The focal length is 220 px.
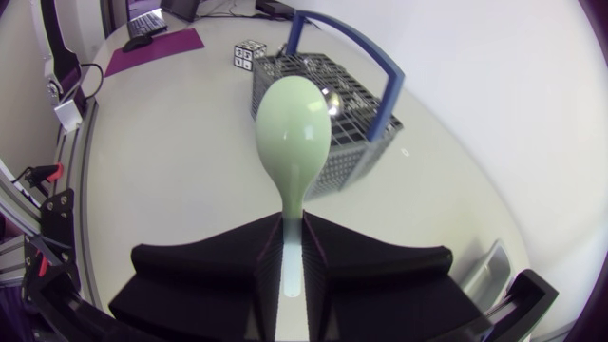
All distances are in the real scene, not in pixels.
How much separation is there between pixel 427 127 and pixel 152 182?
64.7 centimetres

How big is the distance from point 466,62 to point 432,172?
0.359 m

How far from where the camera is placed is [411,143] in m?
0.453

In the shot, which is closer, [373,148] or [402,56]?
[373,148]

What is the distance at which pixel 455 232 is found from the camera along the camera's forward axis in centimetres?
32.0

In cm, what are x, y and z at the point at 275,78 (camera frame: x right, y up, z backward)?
(-2.7, 11.5, -28.9)

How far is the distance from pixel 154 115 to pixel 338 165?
1.212 ft

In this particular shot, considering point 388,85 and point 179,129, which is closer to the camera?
point 388,85

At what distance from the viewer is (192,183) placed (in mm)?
296

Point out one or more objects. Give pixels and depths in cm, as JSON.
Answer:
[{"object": "pale green spoon", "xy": [294, 134], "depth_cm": 9.9}]

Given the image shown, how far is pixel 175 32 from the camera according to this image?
0.644 metres

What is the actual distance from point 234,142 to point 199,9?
3.553ft

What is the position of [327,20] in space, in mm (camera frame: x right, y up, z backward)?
(41, 179, -233)

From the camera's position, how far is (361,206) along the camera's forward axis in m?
0.326

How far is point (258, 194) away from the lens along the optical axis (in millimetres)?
309

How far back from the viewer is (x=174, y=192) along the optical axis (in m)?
0.282

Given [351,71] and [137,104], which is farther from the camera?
[351,71]

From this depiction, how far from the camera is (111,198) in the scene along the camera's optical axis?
0.246 m
